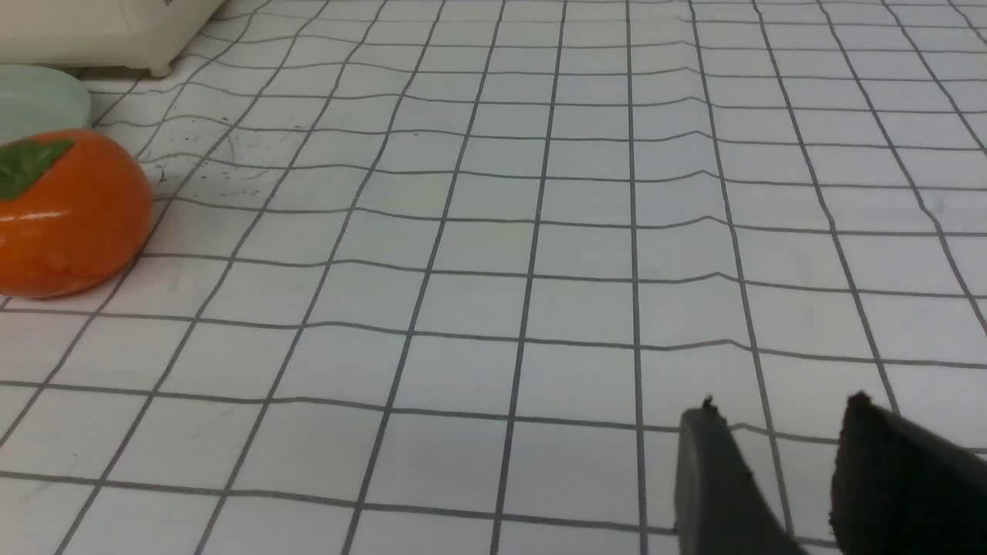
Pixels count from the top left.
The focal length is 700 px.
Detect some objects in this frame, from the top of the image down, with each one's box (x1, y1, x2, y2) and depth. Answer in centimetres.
1. pale green plate: [0, 65, 91, 145]; 45.0 cm
2. orange persimmon: [0, 130, 152, 298]; 29.5 cm

